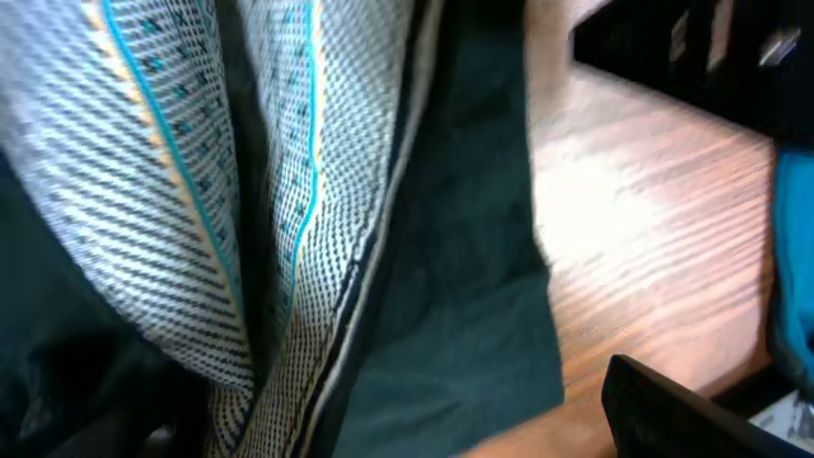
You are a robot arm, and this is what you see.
- Determine whether the black fabric at pixel (472, 293) is positioned to the right of the gripper in the frame.
- yes
- tcp to the black fabric at pixel (472, 293) along the approach axis, how far
- 0.101 m
